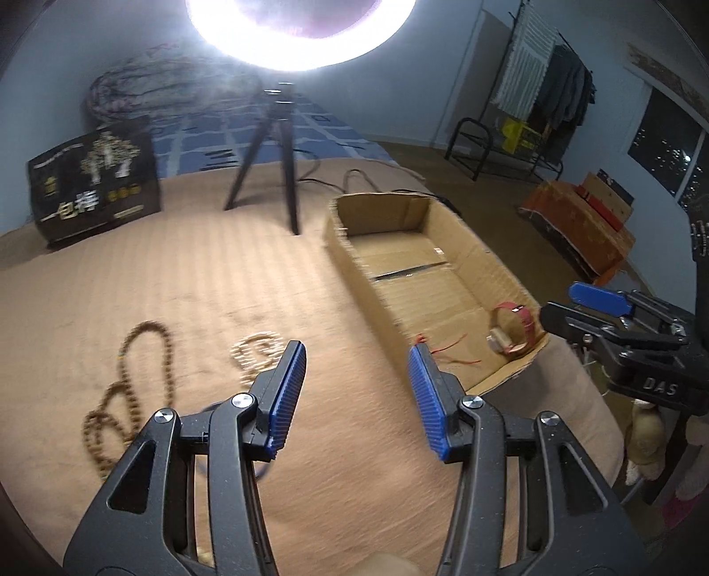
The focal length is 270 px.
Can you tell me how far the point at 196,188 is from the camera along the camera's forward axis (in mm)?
385

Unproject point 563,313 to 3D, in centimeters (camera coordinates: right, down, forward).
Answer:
(11.9, 1.9, 12.2)

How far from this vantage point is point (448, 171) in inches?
63.89

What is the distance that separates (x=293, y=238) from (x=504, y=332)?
28.8cm

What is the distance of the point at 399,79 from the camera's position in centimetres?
142.6

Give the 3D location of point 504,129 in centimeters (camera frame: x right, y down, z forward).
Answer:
(114.4, -115.2, 162.8)

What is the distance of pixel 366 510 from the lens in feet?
0.503

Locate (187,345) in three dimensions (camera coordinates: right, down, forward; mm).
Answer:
(-157, 61, 216)

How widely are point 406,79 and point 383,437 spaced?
1.949 m

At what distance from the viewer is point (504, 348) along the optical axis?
0.272 metres

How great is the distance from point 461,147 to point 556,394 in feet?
7.400

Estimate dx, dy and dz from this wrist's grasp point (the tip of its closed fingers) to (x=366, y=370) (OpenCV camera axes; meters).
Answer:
(0.010, 0.049, 0.111)

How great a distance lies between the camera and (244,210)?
37.1cm

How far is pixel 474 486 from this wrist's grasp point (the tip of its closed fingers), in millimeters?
92

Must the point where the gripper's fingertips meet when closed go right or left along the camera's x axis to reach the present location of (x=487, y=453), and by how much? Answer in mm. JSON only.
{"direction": "right", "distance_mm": 33}

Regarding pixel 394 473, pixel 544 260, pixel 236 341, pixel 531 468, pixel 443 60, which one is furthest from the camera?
pixel 443 60

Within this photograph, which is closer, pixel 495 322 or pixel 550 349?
pixel 495 322

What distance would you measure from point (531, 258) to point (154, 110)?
1718 millimetres

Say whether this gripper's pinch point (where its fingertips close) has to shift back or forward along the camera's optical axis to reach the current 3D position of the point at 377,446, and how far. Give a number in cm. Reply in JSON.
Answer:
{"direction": "forward", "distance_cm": 6.3}

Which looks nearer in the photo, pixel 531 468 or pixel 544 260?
pixel 531 468

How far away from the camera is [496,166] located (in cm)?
201.6

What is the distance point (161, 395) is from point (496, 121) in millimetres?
2509

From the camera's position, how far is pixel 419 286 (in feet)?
1.069

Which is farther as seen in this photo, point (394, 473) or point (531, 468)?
point (394, 473)

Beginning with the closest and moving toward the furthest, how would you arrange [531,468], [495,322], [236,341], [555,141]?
1. [531,468]
2. [236,341]
3. [495,322]
4. [555,141]

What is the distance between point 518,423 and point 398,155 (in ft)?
5.878

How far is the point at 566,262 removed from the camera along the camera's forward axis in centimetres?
121.5
